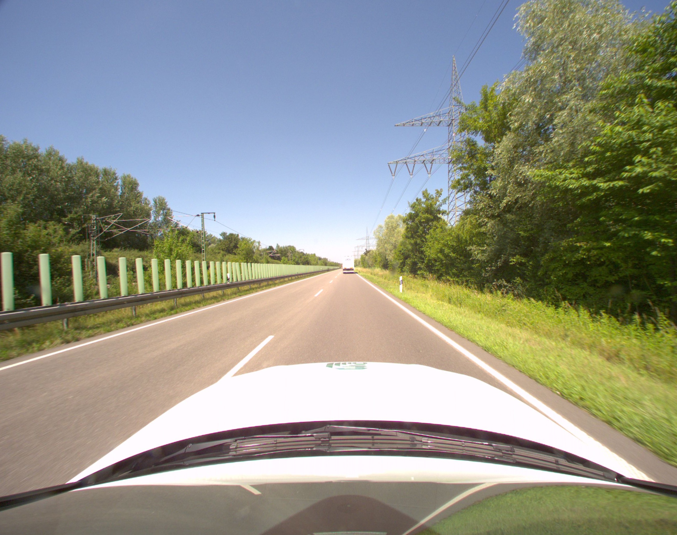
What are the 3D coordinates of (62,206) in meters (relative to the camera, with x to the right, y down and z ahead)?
(-39.80, -8.26, 35.88)

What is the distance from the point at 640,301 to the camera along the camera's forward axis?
722 cm

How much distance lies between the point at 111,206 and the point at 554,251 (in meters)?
59.4

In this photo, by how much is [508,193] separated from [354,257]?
46.4m

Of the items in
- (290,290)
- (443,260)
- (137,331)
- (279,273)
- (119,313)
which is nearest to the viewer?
(137,331)

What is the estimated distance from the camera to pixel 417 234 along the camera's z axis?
2567 centimetres

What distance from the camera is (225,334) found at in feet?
19.6

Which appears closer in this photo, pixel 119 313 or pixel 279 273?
pixel 119 313

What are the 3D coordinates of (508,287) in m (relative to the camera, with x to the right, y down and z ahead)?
(7.93, 1.01, 12.14)

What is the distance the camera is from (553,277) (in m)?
8.92

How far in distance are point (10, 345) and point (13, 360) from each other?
1.21 m

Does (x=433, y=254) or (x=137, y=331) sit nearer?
(x=137, y=331)

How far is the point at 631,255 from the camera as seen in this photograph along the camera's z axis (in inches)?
287

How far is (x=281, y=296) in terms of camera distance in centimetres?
1421

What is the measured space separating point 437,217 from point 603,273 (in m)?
22.9

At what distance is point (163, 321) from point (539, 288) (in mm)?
13207

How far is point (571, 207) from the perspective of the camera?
823 centimetres

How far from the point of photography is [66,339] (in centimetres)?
566

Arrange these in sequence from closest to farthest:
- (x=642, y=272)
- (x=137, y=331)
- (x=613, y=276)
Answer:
(x=137, y=331) < (x=642, y=272) < (x=613, y=276)

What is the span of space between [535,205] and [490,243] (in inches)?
152

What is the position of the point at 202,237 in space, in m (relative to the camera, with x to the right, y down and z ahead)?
(-16.07, -3.19, 29.01)

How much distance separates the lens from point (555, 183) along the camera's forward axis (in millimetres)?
7276

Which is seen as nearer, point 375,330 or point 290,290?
point 375,330
